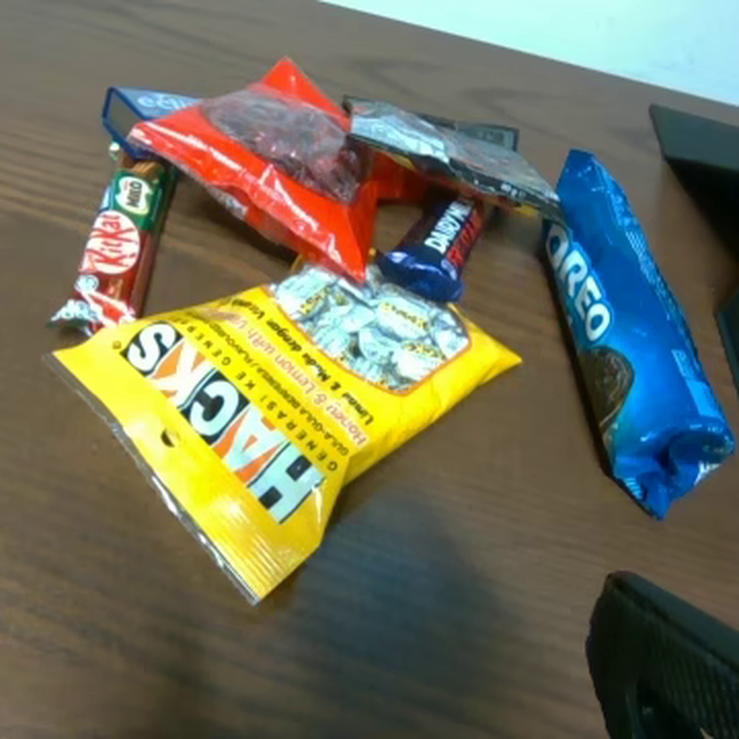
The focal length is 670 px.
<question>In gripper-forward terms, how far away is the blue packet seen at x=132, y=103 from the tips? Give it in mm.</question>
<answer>Around 270 mm to go.</answer>
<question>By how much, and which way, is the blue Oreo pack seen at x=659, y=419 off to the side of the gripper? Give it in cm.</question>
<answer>Should be 14.3 cm to the right.</answer>
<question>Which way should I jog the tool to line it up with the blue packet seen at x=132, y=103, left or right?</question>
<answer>Going by the photo, left.</answer>
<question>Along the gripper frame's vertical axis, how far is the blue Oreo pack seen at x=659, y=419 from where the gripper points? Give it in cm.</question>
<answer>Move 5.4 cm down.</answer>
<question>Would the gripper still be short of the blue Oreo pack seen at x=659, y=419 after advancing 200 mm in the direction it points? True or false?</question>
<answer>false</answer>
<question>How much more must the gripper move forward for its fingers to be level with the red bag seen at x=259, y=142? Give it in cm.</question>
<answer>Estimated 23.2 cm.</answer>
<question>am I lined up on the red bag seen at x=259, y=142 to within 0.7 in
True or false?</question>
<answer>false</answer>
